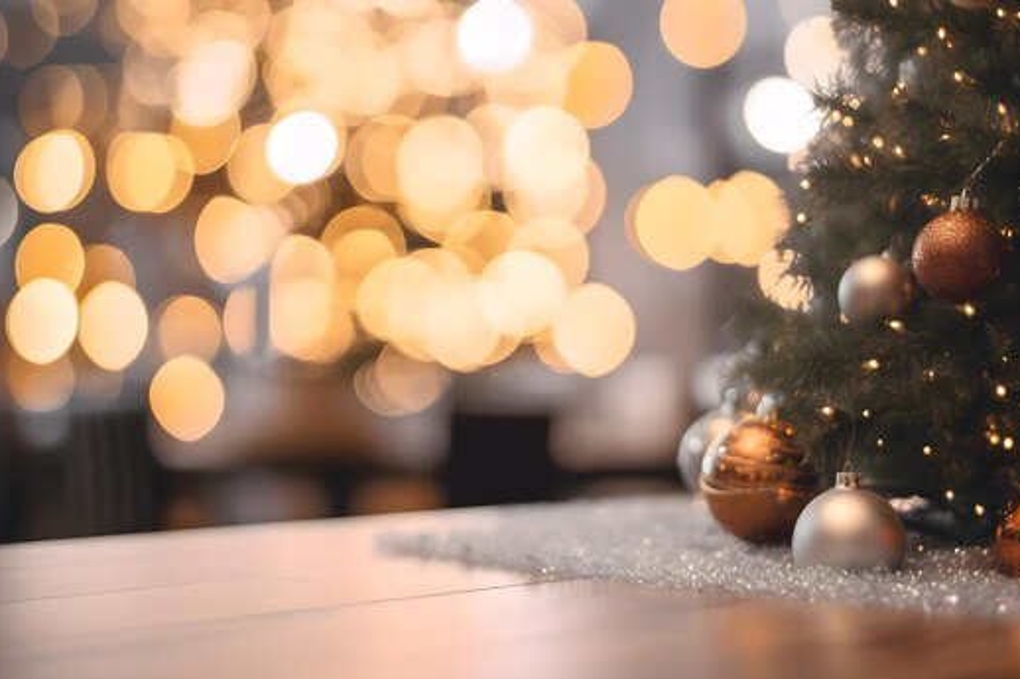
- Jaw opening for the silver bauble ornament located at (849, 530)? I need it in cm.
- about 5.6 centimeters
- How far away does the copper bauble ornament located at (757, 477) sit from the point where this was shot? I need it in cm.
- about 118.6 centimeters
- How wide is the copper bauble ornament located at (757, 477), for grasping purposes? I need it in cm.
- about 6.4 centimeters
